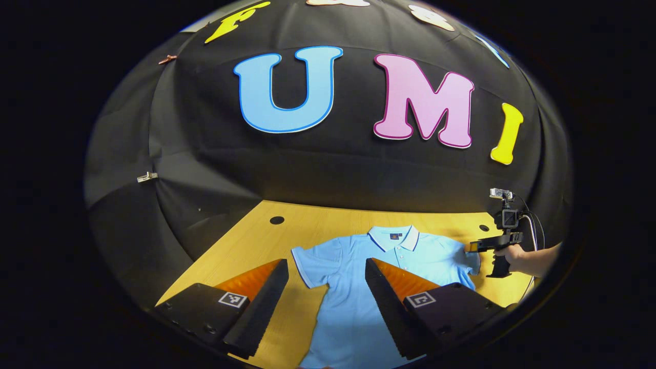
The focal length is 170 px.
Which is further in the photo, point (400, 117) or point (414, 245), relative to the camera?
point (414, 245)

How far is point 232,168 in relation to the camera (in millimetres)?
524

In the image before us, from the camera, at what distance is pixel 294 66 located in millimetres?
324

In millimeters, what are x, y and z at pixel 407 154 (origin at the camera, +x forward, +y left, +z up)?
(438, -221, 111)

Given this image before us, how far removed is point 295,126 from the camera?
1.355 feet

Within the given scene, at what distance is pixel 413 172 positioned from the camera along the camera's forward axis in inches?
18.58

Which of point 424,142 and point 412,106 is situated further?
point 424,142

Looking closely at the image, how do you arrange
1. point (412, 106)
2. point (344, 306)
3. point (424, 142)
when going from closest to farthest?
point (344, 306) < point (412, 106) < point (424, 142)

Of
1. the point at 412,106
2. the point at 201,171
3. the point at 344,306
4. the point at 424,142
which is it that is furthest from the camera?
the point at 201,171

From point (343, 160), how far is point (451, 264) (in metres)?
0.475

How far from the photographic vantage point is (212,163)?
502mm

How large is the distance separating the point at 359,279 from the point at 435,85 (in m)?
0.613

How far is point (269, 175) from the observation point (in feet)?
1.785

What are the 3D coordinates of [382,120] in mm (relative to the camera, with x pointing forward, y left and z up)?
(389, -134, 203)

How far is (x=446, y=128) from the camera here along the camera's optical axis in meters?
0.370

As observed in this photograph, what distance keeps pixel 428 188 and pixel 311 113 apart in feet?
1.498

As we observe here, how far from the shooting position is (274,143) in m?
0.458

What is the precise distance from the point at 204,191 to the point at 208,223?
15.9cm

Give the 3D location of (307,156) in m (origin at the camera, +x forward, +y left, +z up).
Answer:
(0.481, 0.072, 0.106)

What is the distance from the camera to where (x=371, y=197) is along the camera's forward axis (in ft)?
1.828

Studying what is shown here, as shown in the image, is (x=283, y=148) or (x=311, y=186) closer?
(x=283, y=148)

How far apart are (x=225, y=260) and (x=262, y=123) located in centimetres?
44.6

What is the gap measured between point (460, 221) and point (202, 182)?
102.7 centimetres
